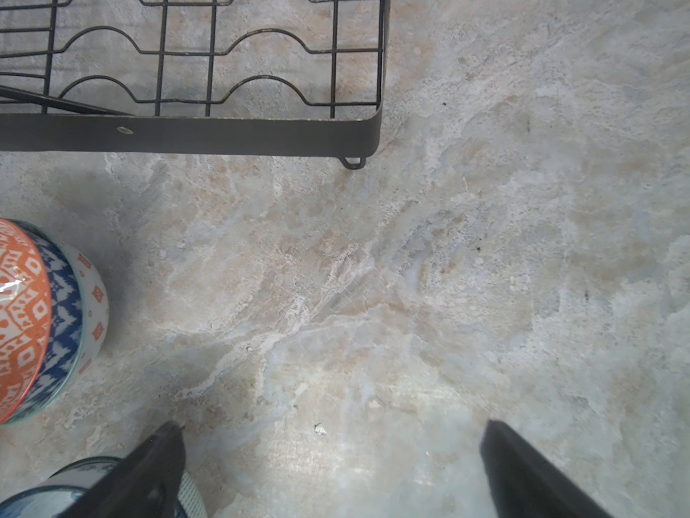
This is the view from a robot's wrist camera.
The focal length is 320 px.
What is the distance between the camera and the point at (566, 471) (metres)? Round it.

0.22 m

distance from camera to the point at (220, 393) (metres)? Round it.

0.24 m

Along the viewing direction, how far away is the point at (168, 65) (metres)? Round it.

0.25 m

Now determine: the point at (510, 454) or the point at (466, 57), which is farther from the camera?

the point at (466, 57)

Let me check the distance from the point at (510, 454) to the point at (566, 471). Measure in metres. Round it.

0.19 m

